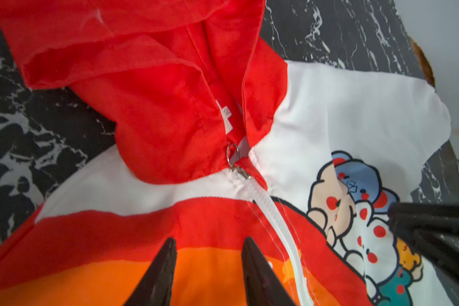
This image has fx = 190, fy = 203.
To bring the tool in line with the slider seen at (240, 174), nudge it right.
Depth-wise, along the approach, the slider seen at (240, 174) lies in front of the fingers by 69 millimetres.
